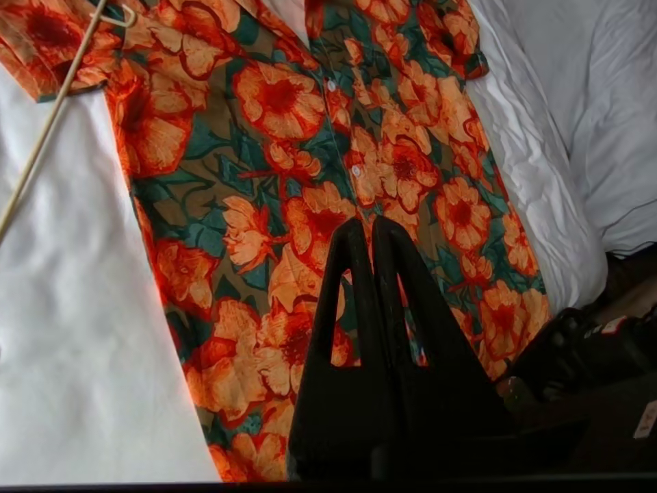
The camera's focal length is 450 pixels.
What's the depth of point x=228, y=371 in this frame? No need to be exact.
353 millimetres
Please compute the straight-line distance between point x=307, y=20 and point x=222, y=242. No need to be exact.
302 millimetres
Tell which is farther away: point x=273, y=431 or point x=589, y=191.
Point x=589, y=191
